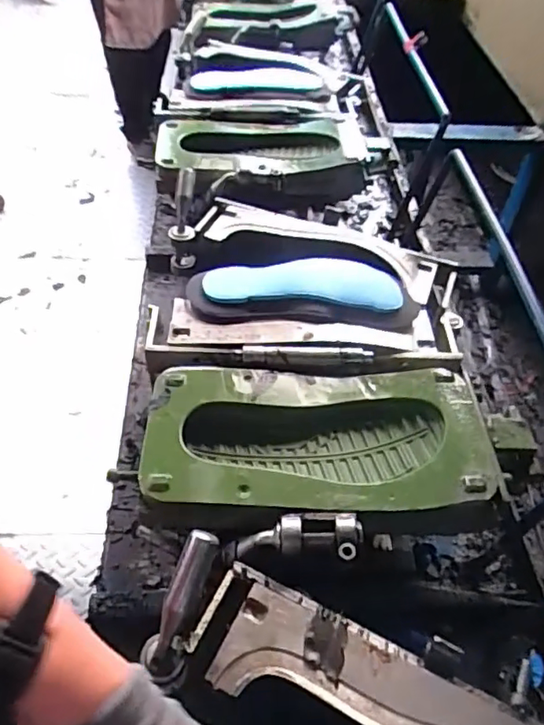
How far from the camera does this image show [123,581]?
645mm

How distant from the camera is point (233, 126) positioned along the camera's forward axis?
1.009 meters

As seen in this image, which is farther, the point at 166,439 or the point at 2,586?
the point at 166,439

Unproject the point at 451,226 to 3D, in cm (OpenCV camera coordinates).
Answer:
(70.5, -53.5, 224.1)

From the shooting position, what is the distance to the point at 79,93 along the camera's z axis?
2.581 meters

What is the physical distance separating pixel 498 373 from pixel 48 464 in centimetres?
132.9

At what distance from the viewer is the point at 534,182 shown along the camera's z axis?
1686 mm

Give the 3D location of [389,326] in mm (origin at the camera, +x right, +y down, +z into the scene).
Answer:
(143, -43, 693)

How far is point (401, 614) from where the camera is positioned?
0.626m

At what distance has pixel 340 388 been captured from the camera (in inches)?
25.09

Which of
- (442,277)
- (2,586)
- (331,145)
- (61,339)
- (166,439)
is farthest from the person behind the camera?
(61,339)

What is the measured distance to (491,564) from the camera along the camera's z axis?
0.666 meters

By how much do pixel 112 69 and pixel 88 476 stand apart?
169.0 cm

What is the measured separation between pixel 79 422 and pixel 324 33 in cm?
115.4

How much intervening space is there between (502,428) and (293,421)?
0.711ft

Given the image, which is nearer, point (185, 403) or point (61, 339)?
point (185, 403)

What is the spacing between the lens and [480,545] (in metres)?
0.687

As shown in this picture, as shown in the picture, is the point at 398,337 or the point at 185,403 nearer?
the point at 185,403

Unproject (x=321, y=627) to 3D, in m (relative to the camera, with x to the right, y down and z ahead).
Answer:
(0.040, 0.217, 0.468)

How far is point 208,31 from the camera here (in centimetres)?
127.8

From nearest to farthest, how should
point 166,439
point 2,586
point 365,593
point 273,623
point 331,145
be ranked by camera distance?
point 2,586, point 273,623, point 166,439, point 365,593, point 331,145

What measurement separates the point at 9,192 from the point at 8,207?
80 mm

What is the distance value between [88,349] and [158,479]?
1.305m
